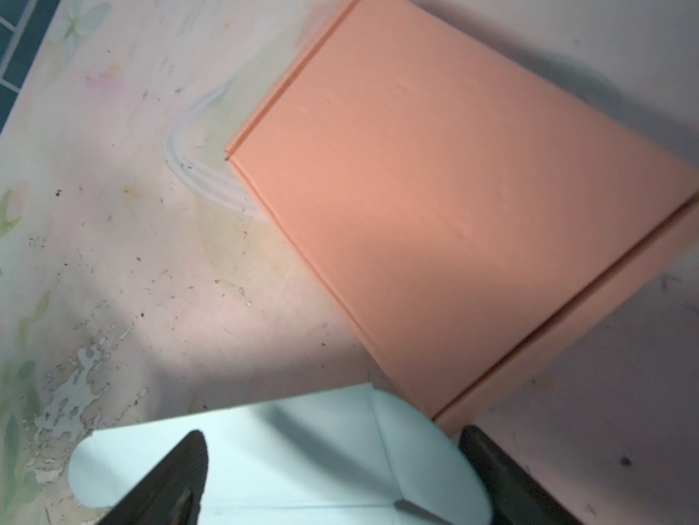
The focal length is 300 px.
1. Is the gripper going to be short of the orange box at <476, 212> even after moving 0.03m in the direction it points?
Yes
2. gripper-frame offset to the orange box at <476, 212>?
5.7cm to the right / 5.7cm up / 4.7cm forward
